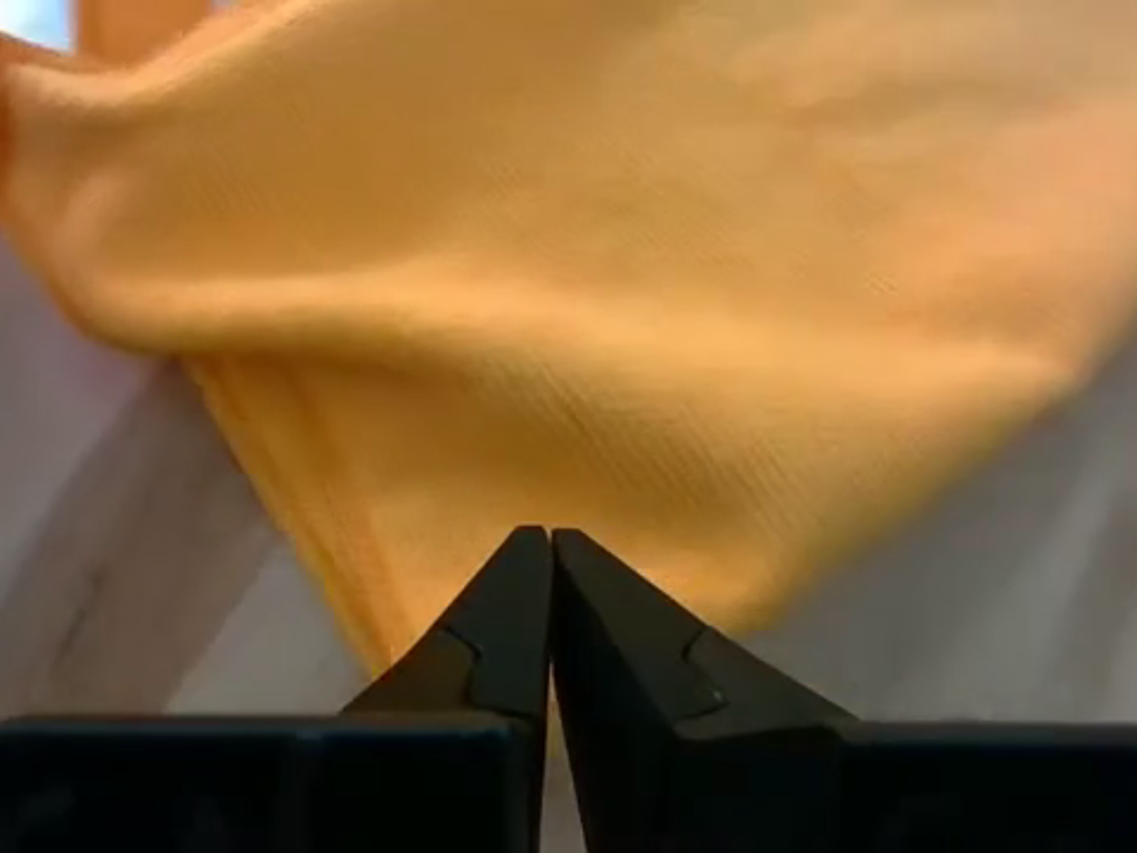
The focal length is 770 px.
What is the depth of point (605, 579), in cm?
8.5
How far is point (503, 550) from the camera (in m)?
0.095
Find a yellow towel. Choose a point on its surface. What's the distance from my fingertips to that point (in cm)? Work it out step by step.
Where the fingertips would meet: at (563, 569), depth ≈ 11.0 cm
Yellow towel: at (645, 271), depth ≈ 16.6 cm
Forward = object depth - fingertip depth = 16.6 - 11.0 = 5.6 cm
Right of the fingertips ≈ 2.3 cm
Down from the fingertips ≈ -5.4 cm
Straight-line distance = √(forward² + right² + down²) = √(5.6² + 2.3² + (-5.4)²) = 8.1 cm
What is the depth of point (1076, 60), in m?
0.188
